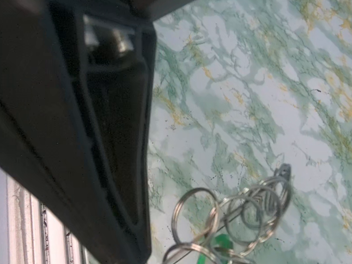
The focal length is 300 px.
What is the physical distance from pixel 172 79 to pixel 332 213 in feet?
1.08

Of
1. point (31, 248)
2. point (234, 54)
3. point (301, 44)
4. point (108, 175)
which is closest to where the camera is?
point (108, 175)

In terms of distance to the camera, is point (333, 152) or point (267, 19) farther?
point (267, 19)

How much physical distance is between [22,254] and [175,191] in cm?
22.6

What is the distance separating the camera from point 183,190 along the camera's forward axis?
1.464ft

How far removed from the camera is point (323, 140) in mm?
542

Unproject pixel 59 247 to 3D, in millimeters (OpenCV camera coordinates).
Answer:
(-154, 144, 371)

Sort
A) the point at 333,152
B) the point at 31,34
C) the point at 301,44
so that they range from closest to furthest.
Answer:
the point at 31,34 → the point at 333,152 → the point at 301,44

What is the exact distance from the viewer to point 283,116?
21.65 inches

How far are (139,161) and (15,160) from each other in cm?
4.4

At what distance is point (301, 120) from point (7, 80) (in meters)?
0.55

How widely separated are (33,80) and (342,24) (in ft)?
2.50

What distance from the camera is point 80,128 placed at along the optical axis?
7.4 cm

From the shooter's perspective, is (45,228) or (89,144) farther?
(45,228)

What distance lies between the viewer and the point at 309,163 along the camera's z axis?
51.4 cm

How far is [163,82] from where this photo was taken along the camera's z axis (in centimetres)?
53.2

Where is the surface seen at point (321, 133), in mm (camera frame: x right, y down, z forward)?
(253, 7, 550)

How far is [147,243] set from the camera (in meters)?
0.10

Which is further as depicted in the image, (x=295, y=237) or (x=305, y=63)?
(x=305, y=63)

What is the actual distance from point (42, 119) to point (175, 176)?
0.39 metres

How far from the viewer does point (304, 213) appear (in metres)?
0.47

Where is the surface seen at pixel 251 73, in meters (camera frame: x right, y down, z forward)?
(0.137, -0.096, 0.582)

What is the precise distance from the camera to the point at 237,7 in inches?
25.82
